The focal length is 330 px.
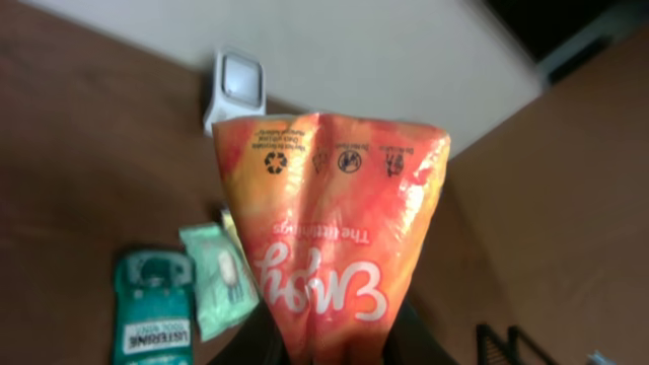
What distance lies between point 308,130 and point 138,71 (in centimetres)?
52.5

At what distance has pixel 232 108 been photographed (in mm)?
494

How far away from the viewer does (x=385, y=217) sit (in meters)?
0.07

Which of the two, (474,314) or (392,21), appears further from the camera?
(474,314)

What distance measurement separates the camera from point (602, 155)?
78.2cm

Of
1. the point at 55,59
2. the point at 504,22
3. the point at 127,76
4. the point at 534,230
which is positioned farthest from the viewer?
the point at 534,230

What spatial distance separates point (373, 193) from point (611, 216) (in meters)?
0.95

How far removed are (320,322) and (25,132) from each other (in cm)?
44.1

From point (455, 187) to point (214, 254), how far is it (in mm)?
859

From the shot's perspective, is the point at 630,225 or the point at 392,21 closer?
the point at 392,21

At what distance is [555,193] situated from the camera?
0.85 metres

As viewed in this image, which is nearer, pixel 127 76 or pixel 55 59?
pixel 55 59

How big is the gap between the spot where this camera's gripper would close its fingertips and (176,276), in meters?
0.30

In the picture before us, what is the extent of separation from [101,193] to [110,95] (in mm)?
152

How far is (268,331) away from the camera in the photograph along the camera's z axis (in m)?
0.07

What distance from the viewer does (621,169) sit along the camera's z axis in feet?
2.48

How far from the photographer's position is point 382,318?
0.07 m

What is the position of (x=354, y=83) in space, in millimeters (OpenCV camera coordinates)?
(58, -210, 697)

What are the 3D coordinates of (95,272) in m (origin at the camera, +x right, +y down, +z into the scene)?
(-0.233, 0.090, 0.328)

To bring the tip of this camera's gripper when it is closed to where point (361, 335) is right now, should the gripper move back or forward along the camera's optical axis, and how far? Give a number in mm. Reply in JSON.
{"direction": "back", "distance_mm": 30}

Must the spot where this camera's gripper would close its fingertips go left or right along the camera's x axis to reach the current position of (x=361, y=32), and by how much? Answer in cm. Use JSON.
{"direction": "right", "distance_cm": 6.3}

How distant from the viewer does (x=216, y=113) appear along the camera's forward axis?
0.49 m

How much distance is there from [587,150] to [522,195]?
183 mm

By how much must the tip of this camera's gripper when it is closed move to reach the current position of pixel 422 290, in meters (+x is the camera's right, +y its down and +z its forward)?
(0.195, 0.185, 0.574)

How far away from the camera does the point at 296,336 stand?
2.61 inches

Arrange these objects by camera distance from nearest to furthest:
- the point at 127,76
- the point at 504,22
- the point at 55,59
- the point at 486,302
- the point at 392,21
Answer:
the point at 55,59 → the point at 127,76 → the point at 392,21 → the point at 504,22 → the point at 486,302

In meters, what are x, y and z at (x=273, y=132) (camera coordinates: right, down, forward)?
(-0.012, -0.012, 0.076)
